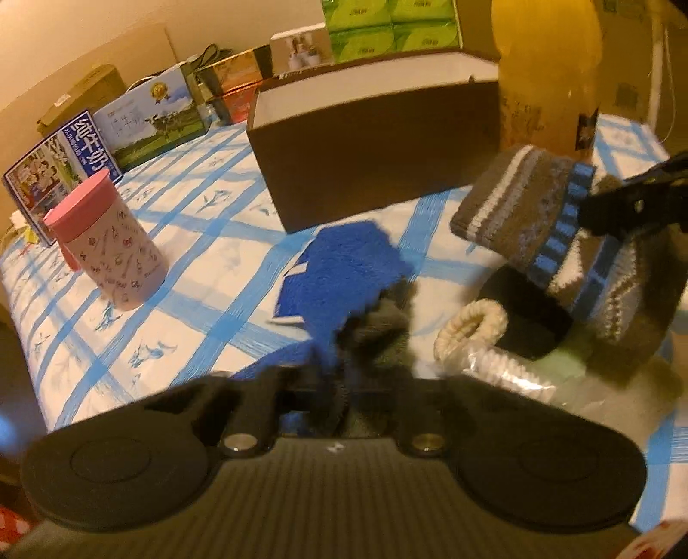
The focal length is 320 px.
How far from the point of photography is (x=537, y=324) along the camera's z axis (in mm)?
170

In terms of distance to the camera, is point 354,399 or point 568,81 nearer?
point 354,399

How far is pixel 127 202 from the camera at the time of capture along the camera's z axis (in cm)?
53.4

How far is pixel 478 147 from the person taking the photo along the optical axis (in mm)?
291

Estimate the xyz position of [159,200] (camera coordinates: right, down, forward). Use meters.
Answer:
(-0.303, -0.123, 0.483)

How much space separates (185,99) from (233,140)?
223 mm

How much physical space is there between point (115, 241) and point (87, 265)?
0.041 m

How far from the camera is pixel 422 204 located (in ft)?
1.038

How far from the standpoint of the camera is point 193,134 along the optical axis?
712 millimetres

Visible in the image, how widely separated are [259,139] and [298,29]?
1.732ft

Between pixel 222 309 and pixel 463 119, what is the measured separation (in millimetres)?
287

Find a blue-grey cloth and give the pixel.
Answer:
(348, 271)

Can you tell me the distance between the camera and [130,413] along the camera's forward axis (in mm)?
60

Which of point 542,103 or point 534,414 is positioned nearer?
point 534,414

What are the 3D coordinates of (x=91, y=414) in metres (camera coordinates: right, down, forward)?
(-0.227, 0.132, 0.211)

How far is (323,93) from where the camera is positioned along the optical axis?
444 millimetres

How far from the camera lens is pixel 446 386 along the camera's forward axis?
83mm

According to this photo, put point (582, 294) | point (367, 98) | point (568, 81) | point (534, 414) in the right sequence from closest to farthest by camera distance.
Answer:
point (534, 414), point (582, 294), point (568, 81), point (367, 98)
